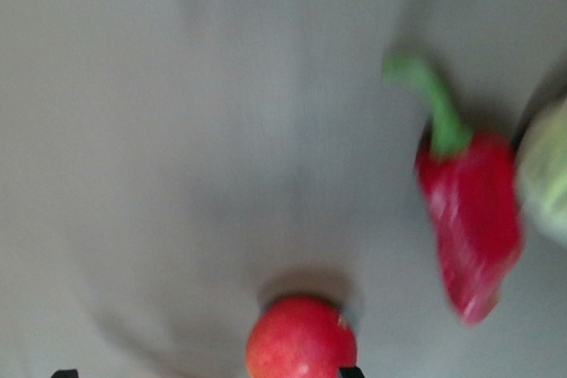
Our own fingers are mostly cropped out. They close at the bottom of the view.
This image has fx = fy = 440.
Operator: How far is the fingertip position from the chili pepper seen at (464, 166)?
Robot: About 5.5 inches
